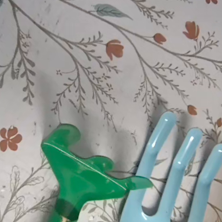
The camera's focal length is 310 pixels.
depth at the surface at (81, 215): 21.9 cm
the surface at (146, 17) camera depth: 26.7 cm
the surface at (57, 118) depth: 22.6 cm
camera depth of the surface at (148, 194): 24.1 cm
depth reading for the surface at (26, 129): 21.6 cm
the surface at (142, 20)–the surface at (48, 171) distance: 13.9 cm
nearer to lens (the surface at (142, 20) / the surface at (48, 171)): the surface at (48, 171)
